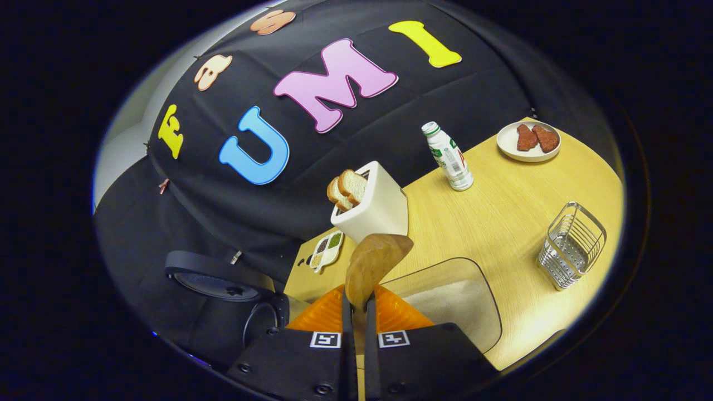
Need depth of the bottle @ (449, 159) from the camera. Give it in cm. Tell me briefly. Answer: Close to 35 cm.
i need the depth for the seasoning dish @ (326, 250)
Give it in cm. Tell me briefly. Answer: Looks like 60 cm.
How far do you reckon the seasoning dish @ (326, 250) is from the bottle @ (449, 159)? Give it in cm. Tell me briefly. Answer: Just about 50 cm.
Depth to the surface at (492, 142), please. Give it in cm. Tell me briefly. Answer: Approximately 42 cm.
